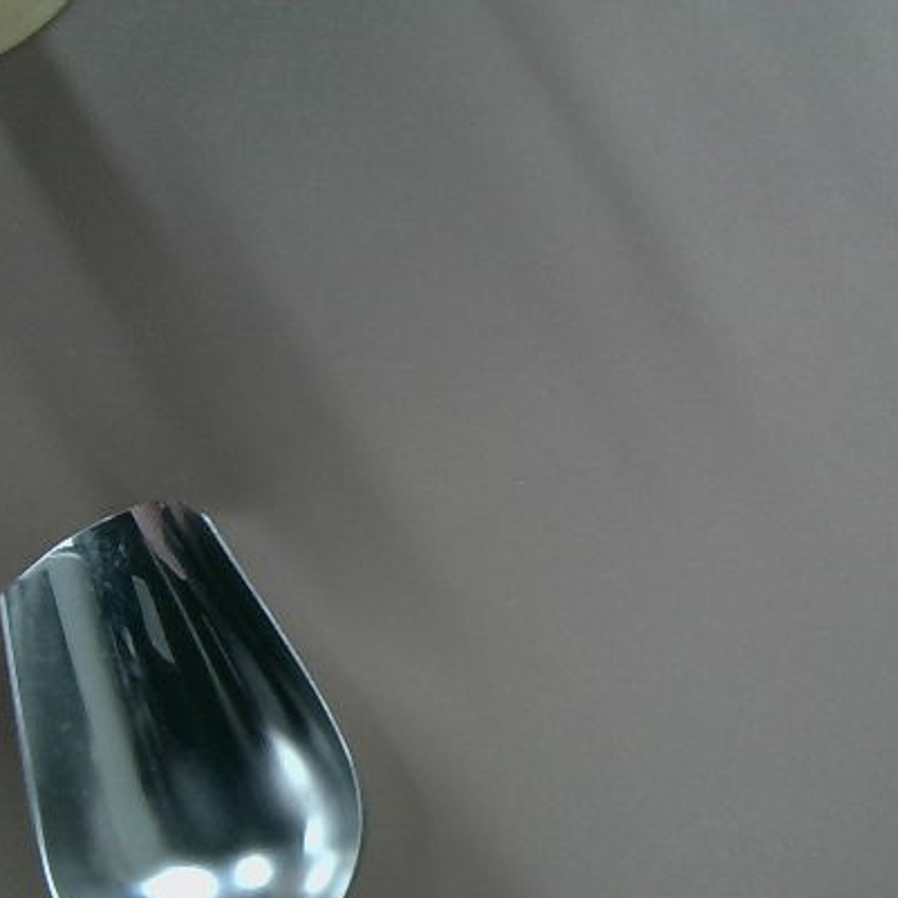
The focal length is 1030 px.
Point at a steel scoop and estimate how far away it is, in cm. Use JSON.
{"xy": [195, 800], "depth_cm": 30.1}
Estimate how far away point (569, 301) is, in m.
0.331
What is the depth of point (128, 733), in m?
0.304
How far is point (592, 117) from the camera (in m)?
0.326
